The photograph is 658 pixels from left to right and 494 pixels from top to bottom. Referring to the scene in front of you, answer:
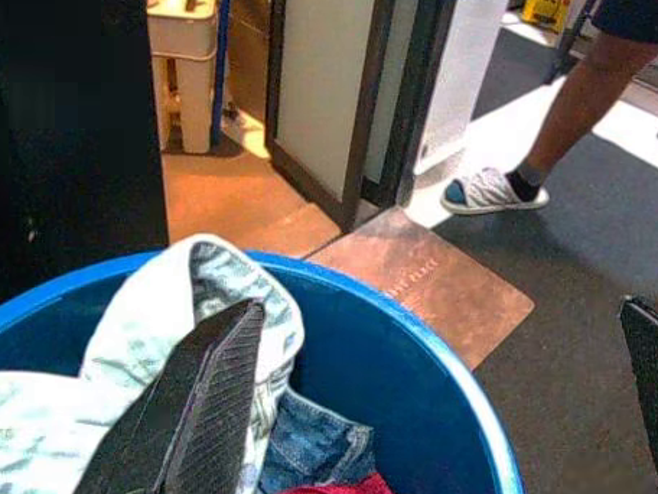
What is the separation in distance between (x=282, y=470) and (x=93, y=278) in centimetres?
17.1

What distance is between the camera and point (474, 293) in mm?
1134

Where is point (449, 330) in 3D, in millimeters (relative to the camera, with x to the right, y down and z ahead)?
(220, 151, 1059)

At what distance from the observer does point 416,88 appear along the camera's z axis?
1092mm

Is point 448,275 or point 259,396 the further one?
point 448,275

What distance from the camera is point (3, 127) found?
1.118ft

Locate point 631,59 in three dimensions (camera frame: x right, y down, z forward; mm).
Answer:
(551, -341, 1023)

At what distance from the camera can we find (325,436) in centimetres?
38.6

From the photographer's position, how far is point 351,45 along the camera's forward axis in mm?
1051

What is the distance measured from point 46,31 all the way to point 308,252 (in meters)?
0.87

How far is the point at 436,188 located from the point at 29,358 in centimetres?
113.3

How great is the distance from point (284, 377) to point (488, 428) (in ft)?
0.44

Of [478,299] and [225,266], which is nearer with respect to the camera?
[225,266]

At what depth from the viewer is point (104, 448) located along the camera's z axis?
0.251 ft

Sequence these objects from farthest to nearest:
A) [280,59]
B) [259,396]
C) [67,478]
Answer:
[280,59] > [259,396] > [67,478]

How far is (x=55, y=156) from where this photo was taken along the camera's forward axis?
0.38m

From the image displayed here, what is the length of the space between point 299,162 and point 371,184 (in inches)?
6.66

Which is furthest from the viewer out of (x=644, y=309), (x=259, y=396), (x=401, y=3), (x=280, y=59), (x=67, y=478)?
(x=280, y=59)

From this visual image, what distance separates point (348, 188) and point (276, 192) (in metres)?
0.20

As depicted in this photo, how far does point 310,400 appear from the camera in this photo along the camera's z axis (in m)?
0.42

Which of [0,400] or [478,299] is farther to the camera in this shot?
[478,299]

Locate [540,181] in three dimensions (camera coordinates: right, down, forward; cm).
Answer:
(48.9, -15.2, 132.1)

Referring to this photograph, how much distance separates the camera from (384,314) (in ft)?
1.22
